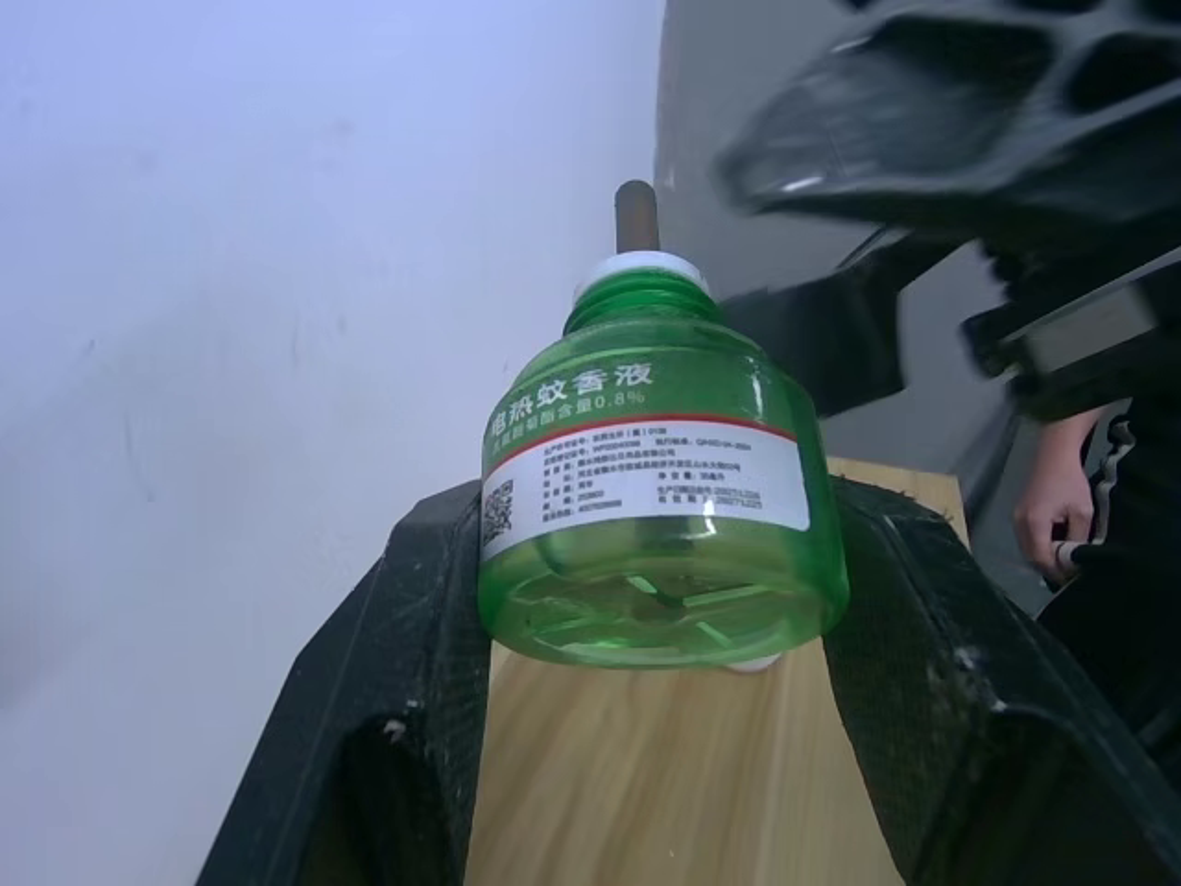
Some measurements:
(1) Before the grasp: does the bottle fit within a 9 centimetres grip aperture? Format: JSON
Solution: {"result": true}
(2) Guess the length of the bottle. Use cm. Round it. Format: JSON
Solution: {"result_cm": 5}
